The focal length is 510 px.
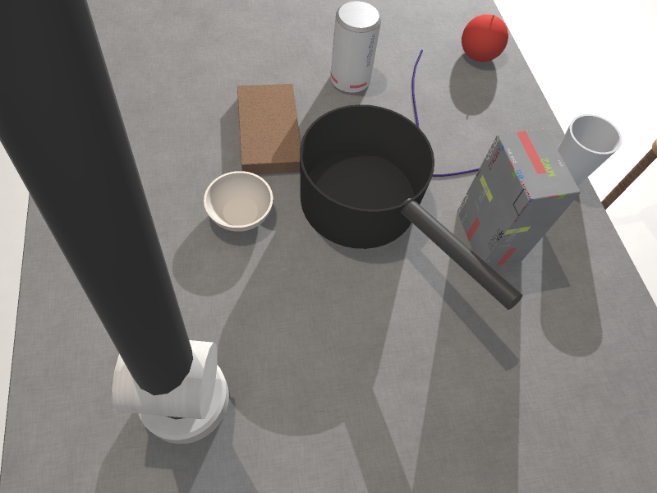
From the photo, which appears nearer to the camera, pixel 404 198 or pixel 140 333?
pixel 140 333

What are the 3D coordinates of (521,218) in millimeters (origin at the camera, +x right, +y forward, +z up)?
(218, 577, 31)

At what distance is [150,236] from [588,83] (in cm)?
236.6

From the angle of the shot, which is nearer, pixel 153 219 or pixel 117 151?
pixel 117 151

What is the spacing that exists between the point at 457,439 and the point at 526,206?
269mm

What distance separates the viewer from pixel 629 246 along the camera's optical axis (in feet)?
5.943

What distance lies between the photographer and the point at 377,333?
2.059 feet

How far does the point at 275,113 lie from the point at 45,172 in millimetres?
547

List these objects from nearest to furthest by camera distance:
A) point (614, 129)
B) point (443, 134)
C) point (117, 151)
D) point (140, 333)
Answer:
point (117, 151)
point (140, 333)
point (614, 129)
point (443, 134)

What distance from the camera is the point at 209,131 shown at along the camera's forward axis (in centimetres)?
76.5

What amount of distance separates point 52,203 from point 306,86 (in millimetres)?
624

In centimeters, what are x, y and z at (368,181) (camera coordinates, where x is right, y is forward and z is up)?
(5.7, 73.4, 9.2)

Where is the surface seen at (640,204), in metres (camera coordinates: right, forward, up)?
(1.162, 1.908, 0.158)

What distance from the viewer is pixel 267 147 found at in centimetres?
72.6

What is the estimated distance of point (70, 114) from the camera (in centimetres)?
21.9

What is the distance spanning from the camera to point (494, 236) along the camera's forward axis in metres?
0.626

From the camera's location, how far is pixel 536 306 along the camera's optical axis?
660mm

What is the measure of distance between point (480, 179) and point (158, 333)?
0.437 meters

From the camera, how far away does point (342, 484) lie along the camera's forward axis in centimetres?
54.3

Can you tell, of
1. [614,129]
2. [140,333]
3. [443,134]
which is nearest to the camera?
[140,333]

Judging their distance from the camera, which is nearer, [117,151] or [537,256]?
[117,151]

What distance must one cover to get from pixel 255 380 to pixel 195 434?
9.1cm

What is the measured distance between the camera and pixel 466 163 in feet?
2.516
